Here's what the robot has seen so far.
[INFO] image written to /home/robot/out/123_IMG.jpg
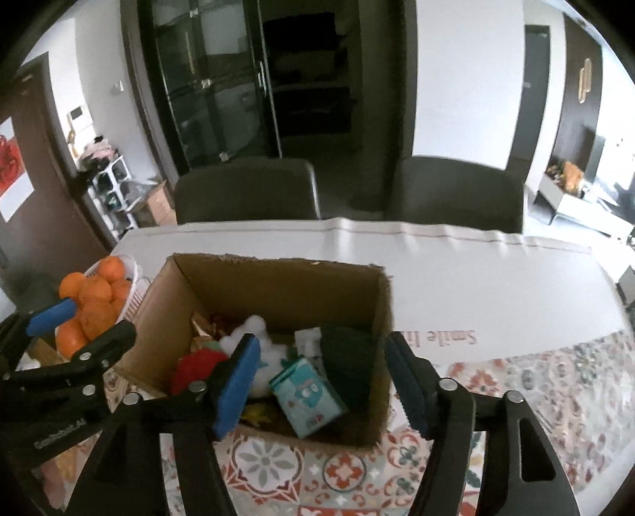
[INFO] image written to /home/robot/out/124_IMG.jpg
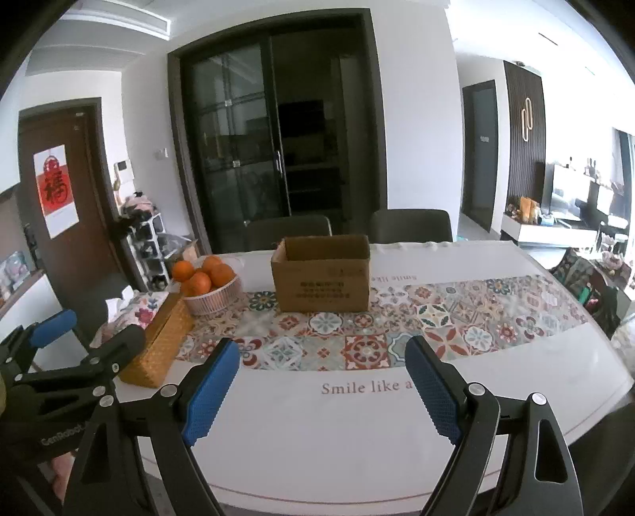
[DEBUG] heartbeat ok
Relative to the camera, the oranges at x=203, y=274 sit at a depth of 62 centimetres.
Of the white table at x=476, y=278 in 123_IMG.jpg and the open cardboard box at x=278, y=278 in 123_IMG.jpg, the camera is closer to the open cardboard box.
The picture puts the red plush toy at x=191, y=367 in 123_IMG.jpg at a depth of 20 centimetres.
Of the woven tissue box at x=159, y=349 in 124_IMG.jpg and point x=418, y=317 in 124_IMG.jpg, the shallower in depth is the woven tissue box at x=159, y=349 in 124_IMG.jpg.
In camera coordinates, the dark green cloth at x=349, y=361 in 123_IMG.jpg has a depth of 25 centimetres.
